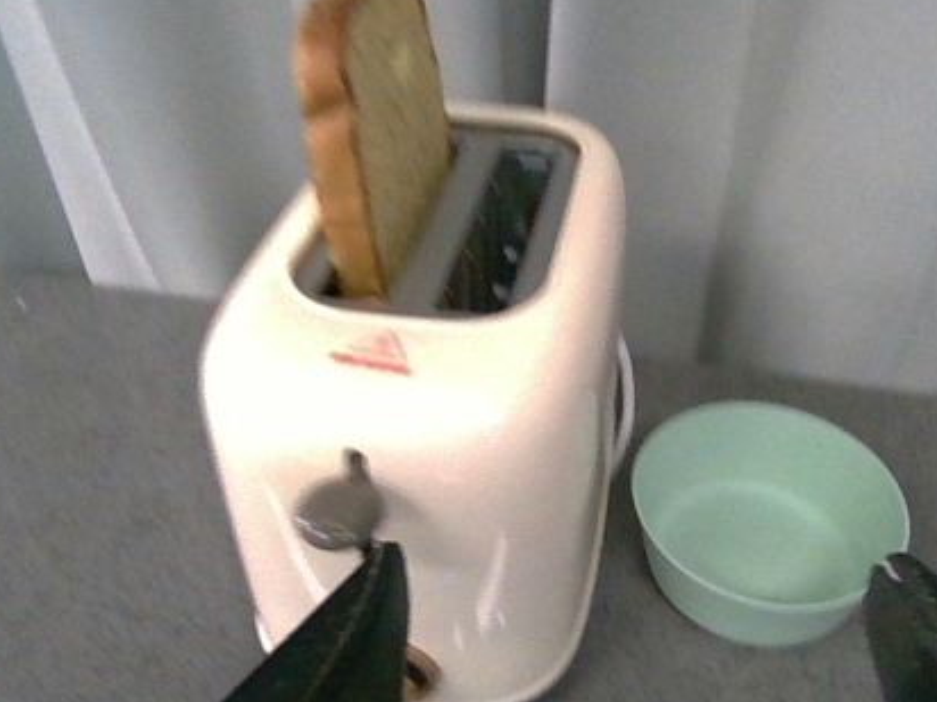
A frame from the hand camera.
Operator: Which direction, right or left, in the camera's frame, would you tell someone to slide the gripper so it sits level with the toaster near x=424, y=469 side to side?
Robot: Left.
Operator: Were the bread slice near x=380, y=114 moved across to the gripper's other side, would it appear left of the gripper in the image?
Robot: No.
